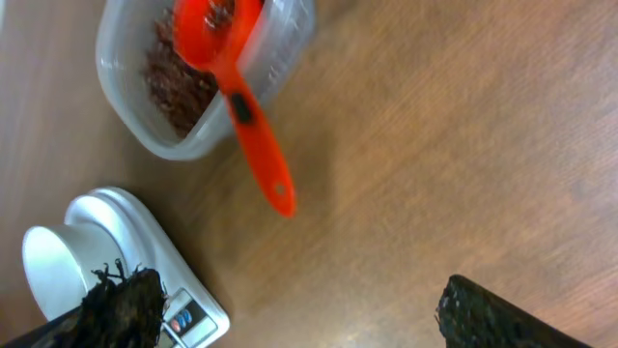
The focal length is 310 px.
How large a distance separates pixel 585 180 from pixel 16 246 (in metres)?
0.79

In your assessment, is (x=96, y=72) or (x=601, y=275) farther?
(x=96, y=72)

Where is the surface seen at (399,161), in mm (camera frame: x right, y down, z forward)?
(64, -8, 217)

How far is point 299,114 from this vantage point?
245 mm

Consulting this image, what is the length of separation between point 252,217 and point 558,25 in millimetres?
250

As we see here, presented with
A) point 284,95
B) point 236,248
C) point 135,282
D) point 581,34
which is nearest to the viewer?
point 135,282

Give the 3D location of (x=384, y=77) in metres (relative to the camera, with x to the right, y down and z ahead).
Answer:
(0.053, -0.064, 0.211)

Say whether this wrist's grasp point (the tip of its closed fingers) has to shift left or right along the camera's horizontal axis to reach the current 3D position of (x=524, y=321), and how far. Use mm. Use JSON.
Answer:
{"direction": "right", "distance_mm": 46}

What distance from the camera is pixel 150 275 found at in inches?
3.43

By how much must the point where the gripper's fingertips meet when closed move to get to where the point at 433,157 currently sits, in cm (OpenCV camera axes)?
(8.4, -4.6, 11.1)

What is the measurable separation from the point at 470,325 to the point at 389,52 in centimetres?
17.4

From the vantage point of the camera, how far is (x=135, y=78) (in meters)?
0.24

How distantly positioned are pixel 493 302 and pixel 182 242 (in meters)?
0.32

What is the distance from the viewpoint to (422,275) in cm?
22.4

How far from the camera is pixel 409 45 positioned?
200mm

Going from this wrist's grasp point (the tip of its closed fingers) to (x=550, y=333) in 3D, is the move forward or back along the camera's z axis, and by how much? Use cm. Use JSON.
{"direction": "back", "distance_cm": 3.4}

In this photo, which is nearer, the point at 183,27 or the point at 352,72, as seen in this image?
the point at 183,27

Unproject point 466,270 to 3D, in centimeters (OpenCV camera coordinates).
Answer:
(10.8, 6.5, 20.9)

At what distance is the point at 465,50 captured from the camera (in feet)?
0.61

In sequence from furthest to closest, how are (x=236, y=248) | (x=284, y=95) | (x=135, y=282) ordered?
1. (x=236, y=248)
2. (x=284, y=95)
3. (x=135, y=282)

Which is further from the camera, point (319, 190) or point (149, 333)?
point (319, 190)

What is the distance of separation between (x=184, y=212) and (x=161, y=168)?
53 mm

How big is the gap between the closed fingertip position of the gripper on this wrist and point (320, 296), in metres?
0.19

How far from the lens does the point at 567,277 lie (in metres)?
0.18

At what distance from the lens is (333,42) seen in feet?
0.73

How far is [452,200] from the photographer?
205 mm

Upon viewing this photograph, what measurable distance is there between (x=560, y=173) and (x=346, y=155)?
0.13 meters
